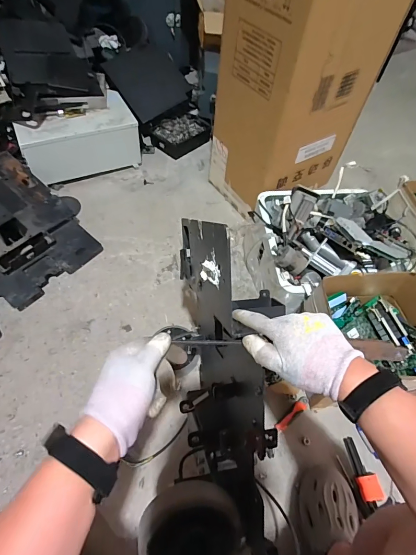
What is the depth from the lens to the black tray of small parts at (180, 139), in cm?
150.8
